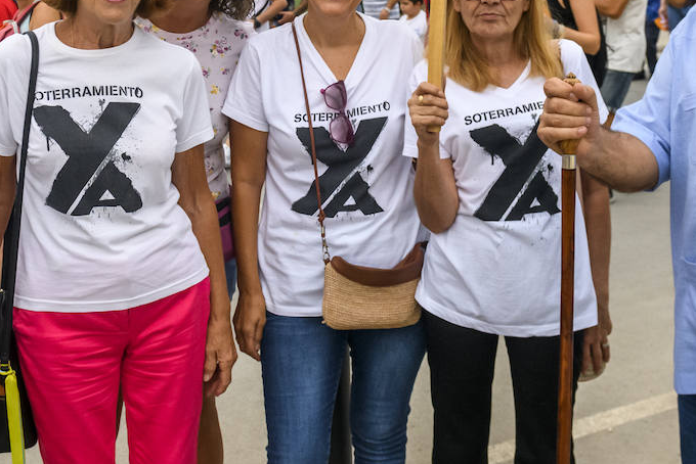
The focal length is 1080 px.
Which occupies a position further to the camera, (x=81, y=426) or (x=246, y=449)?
(x=246, y=449)

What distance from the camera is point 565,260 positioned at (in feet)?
8.40

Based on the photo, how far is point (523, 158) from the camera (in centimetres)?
281

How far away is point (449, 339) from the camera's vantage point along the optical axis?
9.36 ft

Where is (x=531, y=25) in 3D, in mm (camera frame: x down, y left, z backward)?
(-556, -491, -2888)

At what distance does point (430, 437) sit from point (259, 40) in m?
2.01

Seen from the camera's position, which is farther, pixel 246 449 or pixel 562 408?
pixel 246 449

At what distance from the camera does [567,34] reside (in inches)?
229

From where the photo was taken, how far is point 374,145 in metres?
2.85

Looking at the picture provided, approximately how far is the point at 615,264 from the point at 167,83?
4443 mm

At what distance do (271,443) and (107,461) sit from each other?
471 millimetres

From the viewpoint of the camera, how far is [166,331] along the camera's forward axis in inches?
104

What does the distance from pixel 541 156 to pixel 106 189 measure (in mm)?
1114

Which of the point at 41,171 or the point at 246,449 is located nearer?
the point at 41,171

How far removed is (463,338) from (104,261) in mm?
946

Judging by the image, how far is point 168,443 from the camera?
2.69 meters

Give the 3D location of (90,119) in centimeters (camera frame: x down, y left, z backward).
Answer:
(-27, 60, -251)

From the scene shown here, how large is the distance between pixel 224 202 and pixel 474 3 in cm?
91

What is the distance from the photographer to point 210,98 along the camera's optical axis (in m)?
3.02

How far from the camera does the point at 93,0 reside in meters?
2.49

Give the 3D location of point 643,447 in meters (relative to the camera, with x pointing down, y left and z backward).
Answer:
(0.82, -1.13, -4.26)
